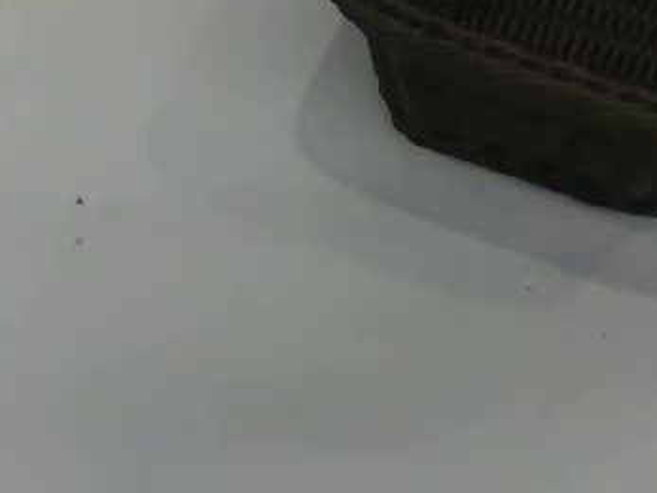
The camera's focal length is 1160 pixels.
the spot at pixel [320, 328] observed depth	0.480 m
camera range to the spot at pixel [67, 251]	0.498 m
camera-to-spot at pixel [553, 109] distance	0.421 m
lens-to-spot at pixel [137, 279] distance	0.491 m
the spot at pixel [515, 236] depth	0.503 m
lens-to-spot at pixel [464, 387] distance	0.468 m
